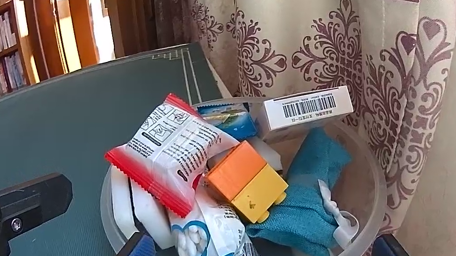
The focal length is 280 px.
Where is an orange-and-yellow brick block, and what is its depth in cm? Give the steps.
Pixel: (246, 179)
Edges: (224, 158), (270, 206)
Apparent size = sqrt((270 - 224)^2 + (206 - 158)^2) = 66 px
Actual size ≈ 3.8 cm
Depth = focal length * actual size / apparent size = 280 * 3.8 / 66 = 16.1 cm
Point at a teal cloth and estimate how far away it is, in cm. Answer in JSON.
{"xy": [306, 197], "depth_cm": 17.2}
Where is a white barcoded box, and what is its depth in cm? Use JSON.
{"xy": [306, 113], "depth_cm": 17.8}
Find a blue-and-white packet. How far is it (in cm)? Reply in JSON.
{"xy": [217, 245], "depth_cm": 13.0}
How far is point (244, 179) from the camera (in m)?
0.16
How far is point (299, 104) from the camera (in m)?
0.18
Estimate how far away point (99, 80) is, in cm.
47.3
